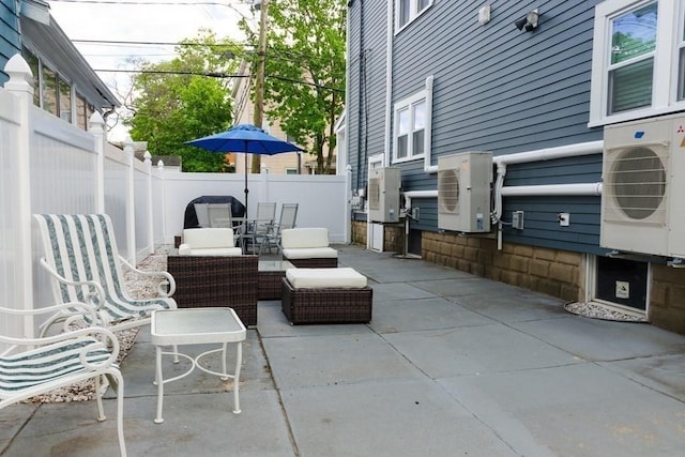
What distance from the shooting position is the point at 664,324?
4223 millimetres

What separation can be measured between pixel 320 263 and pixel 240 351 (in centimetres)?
376

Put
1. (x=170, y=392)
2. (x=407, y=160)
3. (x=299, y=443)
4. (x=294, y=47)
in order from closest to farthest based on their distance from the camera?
(x=299, y=443) < (x=170, y=392) < (x=407, y=160) < (x=294, y=47)

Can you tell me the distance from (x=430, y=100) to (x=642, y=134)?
502cm

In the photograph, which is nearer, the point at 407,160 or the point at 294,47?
the point at 407,160

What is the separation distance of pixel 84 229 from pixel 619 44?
4.80m

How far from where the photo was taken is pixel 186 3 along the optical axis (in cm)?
1583

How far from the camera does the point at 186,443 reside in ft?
7.43

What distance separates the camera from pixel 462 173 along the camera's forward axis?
21.1 ft

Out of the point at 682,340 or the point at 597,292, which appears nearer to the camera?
the point at 682,340

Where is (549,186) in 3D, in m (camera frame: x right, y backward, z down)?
(2.22, -5.54, -0.45)

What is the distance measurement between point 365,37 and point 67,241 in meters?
10.0

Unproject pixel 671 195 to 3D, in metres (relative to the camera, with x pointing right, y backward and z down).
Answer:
(2.26, -3.55, -0.23)

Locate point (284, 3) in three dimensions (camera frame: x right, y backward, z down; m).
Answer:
(-2.22, -19.66, -8.54)

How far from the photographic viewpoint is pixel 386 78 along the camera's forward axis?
10.4m

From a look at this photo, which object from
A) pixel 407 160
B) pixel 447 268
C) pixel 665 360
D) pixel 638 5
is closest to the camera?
pixel 665 360

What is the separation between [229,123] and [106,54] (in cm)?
721

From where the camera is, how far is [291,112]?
2033cm

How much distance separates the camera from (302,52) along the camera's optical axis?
19672 mm

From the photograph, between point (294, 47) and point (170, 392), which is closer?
point (170, 392)

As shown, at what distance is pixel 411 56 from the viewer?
933 centimetres

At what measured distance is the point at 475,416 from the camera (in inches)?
101

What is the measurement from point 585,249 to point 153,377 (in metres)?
4.08
